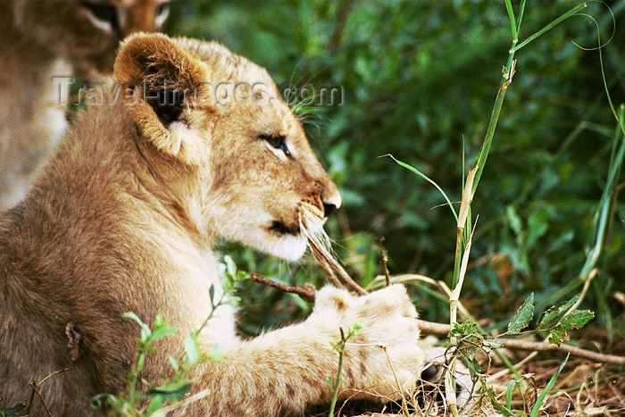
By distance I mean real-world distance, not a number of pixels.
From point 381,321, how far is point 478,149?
441 cm

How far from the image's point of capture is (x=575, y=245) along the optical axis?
852 centimetres

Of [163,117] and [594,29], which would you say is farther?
[594,29]

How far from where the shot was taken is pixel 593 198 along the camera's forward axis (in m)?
9.81

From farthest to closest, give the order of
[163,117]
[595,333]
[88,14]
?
[88,14], [595,333], [163,117]

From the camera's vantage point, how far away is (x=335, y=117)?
10258 mm

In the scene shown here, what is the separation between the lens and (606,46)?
1041 centimetres

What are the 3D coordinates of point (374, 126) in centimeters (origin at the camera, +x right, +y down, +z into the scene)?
(47, -62, 1052)

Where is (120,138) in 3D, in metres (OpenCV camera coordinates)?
(-0.78, -0.28, 5.66)

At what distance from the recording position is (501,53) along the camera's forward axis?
33.2 ft

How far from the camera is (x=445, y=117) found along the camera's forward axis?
986cm

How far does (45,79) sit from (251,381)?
18.2ft

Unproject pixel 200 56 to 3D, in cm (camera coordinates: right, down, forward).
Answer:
(-49, -67, 616)

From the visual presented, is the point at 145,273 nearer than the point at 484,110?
Yes

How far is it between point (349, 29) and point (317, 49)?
0.45m

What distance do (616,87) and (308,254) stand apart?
172 inches

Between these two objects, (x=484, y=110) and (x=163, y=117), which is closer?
(x=163, y=117)

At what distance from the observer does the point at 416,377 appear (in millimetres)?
5375

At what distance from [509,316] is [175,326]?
2698 millimetres

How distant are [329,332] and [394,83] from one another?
4.86 m

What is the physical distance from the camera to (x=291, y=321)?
7.19 metres

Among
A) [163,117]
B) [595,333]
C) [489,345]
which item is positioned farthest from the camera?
[595,333]

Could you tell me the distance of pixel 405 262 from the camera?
9.52 m
